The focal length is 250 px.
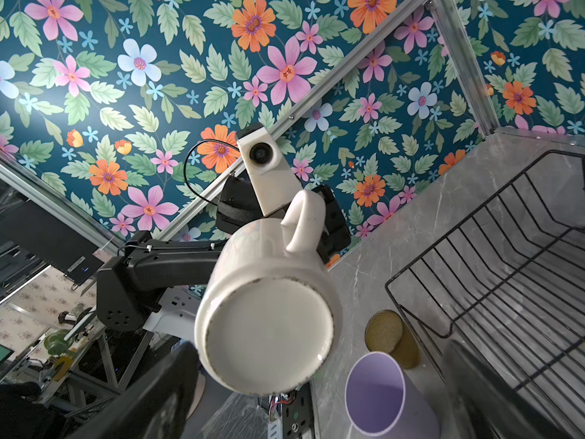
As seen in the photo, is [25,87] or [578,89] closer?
[578,89]

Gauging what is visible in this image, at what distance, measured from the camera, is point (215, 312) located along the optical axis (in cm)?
11.8

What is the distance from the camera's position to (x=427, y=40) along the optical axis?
580mm

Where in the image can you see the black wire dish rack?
(519, 284)

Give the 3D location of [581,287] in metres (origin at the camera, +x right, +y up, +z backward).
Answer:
(0.399, -0.088, -0.307)

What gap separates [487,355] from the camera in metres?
0.345

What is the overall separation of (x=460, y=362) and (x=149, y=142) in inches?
30.22

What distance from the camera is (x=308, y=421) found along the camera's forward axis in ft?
1.552

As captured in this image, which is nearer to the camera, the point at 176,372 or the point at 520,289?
the point at 176,372

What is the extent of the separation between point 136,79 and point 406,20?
66.3 cm

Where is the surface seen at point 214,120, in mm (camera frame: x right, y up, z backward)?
(-197, 240, -649)

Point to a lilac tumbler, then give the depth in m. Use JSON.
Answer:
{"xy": [378, 396], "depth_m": 0.350}

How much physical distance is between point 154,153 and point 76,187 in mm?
237

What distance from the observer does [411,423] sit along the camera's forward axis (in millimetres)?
282

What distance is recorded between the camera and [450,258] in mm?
487

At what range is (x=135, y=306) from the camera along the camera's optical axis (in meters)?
0.396

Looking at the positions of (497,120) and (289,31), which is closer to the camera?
(289,31)

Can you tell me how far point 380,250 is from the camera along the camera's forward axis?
652mm

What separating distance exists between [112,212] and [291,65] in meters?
0.627
